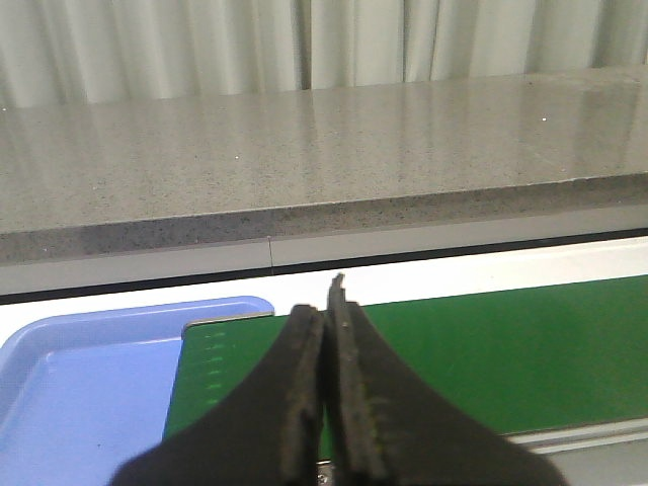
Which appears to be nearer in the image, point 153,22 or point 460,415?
point 460,415

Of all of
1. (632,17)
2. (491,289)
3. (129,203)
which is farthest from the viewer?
(632,17)

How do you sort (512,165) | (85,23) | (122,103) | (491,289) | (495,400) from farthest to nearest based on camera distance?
1. (122,103)
2. (85,23)
3. (512,165)
4. (491,289)
5. (495,400)

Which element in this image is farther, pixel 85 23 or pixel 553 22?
pixel 553 22

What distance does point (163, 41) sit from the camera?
3.547 feet

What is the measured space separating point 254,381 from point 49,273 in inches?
23.66

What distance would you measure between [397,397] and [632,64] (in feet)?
4.601

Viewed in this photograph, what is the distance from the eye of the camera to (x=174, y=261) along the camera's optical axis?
604 millimetres

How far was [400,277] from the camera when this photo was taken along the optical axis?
0.604 metres

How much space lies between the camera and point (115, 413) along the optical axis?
43.5 centimetres

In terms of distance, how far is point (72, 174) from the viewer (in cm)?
71.5

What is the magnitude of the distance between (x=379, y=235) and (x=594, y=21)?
36.53 inches

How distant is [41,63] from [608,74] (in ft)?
4.102

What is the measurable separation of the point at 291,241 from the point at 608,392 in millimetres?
366

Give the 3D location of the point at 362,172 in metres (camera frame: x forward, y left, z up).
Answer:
(0.671, -0.052, 0.065)

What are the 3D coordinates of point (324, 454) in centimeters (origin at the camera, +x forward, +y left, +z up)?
(14.3, 0.0, -6.7)

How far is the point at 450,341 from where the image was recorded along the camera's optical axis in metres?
0.399

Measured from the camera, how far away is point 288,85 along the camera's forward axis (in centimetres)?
116.0

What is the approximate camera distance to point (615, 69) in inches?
46.16

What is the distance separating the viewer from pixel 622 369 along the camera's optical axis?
0.360 metres

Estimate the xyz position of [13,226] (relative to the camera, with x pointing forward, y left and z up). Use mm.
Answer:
(570, 354, -7)

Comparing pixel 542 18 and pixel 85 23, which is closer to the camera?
pixel 85 23

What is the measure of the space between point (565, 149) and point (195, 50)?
815 mm
